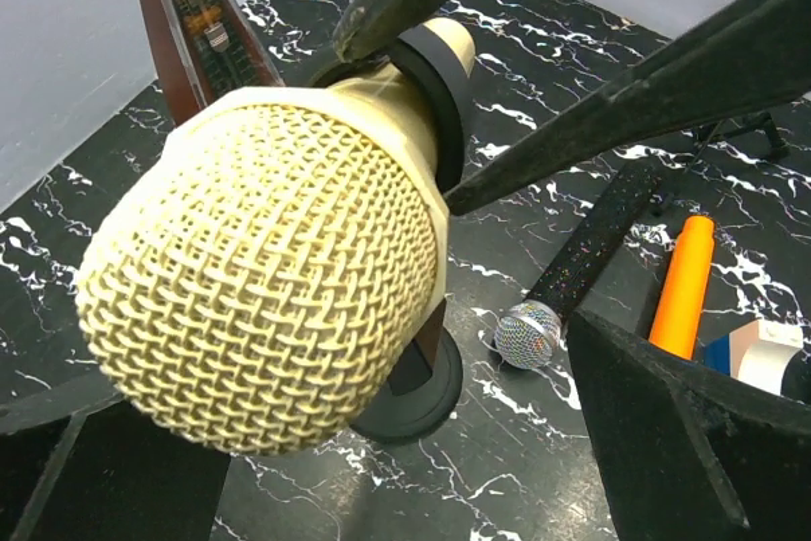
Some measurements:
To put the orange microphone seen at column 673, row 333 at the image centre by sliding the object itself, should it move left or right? left
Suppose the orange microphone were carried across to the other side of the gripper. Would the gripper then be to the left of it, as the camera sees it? no
